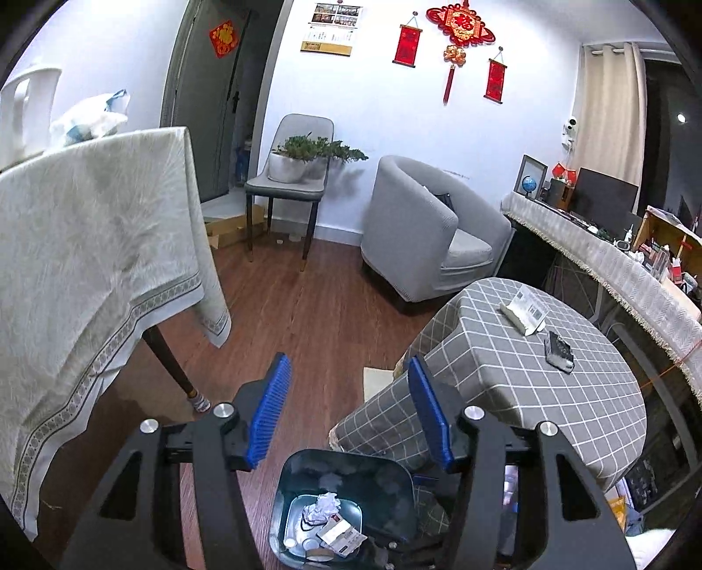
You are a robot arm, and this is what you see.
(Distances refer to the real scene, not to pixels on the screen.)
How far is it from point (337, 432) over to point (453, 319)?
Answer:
344 mm.
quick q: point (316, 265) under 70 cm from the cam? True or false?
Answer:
False.
